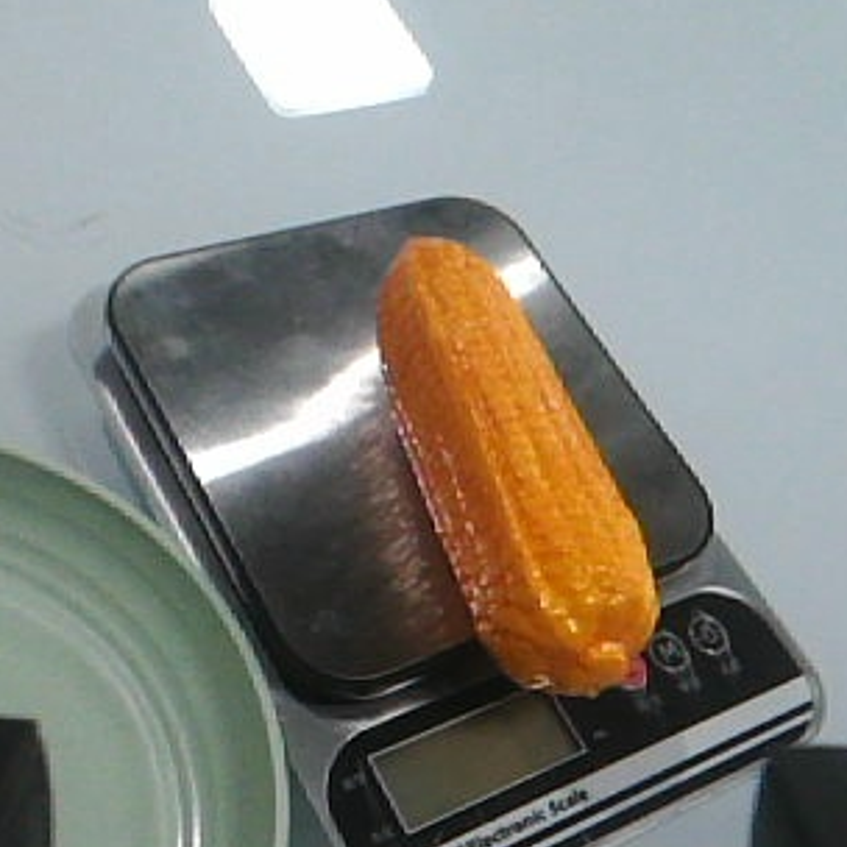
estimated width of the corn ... 0.043 metres
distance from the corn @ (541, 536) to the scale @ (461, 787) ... 0.066 metres
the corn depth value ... 0.318 metres
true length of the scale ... 0.198 metres
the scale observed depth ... 0.334 metres
